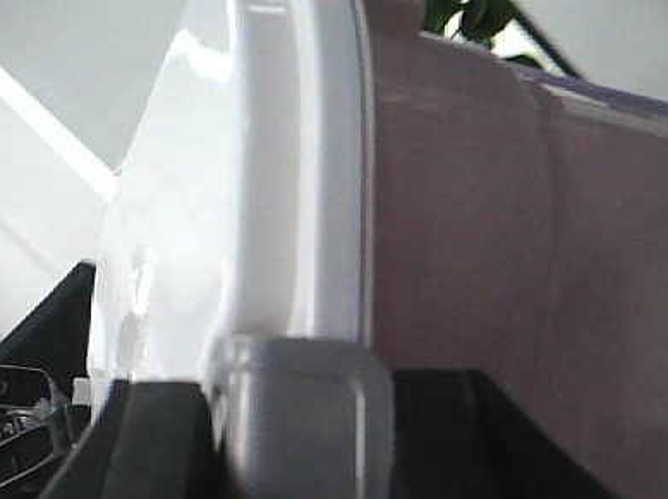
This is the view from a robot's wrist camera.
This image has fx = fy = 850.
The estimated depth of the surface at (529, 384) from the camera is 14.4 centimetres.
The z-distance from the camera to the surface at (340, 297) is 10.5 centimetres.
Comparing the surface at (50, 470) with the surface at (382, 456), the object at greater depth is the surface at (50, 470).
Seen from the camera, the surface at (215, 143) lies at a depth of 13.0 centimetres.
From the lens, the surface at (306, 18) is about 12.9 centimetres away.
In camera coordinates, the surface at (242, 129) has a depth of 11.8 centimetres.
